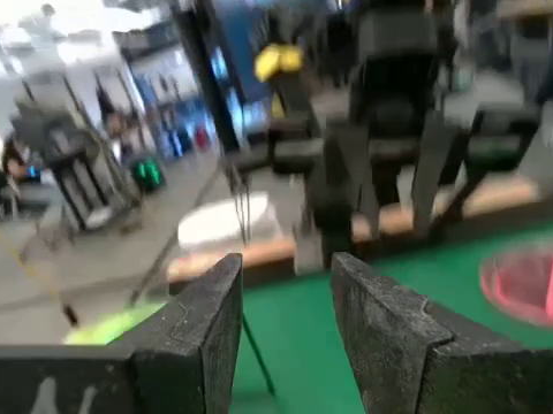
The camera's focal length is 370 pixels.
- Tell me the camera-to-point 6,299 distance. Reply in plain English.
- From the lens, point 6,299 is about 3.03 m away.
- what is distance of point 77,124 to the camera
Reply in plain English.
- In camera coordinates, point 77,124 has a depth of 3.82 m.
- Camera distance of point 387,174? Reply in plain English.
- From where the picture was taken, point 387,174 is about 0.29 m away.
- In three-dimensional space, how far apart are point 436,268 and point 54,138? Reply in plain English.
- The distance separating point 436,268 and point 54,138 is roughly 3.92 m.
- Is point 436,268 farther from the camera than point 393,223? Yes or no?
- no
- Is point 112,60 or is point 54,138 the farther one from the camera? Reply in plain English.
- Between point 112,60 and point 54,138, the more distant from the lens is point 112,60.
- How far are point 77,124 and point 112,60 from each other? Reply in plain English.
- Straight-line distance, point 77,124 to point 112,60: 1.55 m.
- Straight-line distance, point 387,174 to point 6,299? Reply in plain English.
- Between point 387,174 and point 6,299, the distance is 3.73 m.
